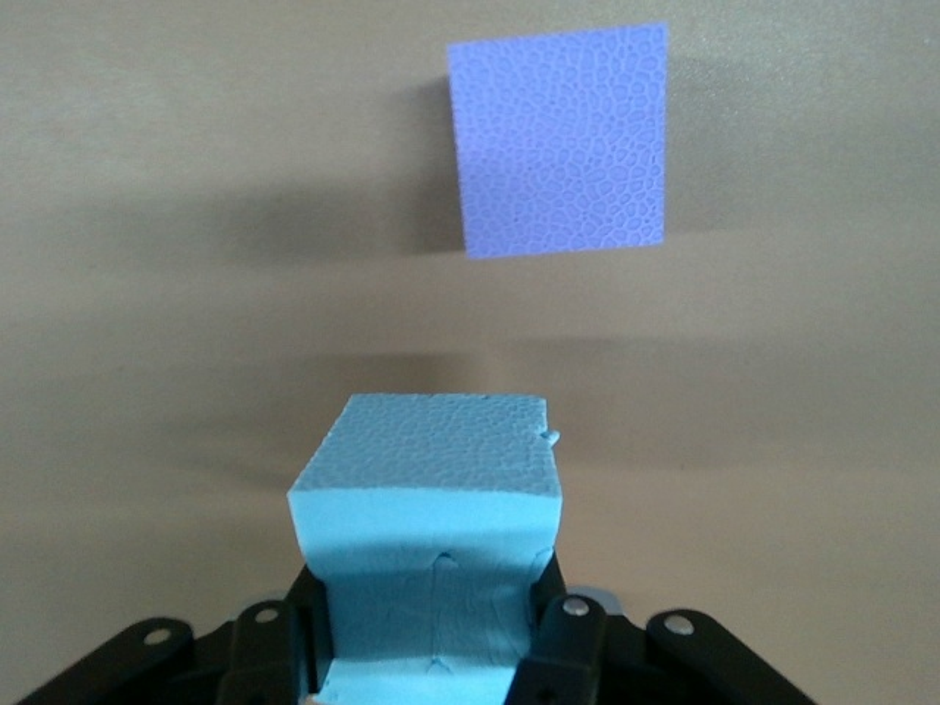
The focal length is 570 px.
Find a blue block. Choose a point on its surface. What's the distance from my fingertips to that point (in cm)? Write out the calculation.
Where the fingertips would meet: pixel (436, 561), depth ≈ 16.4 cm
Blue block: pixel (426, 503), depth ≈ 11.9 cm
Ahead = object depth − fingertip depth = 11.9 − 16.4 = -4.5 cm
Right of the fingertips ≈ 0.1 cm
Down from the fingertips ≈ -2.9 cm
Total distance = √(ahead² + right² + down²) = √((-4.5)² + 0.1² + (-2.9)²) = 5.4 cm
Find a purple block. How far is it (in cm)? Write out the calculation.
Position in the image: (560, 113)
Opposite edges: (556, 36), (575, 249)
Size in the image = √((575 − 556)² + (249 − 36)²) = 214 px
Physical size ≈ 5.8 cm
Distance = focal length × physical size / size in the image = 570 × 5.8 / 214 = 15.4 cm
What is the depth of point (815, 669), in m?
0.306
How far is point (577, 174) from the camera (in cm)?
16.4
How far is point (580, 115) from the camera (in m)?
0.158
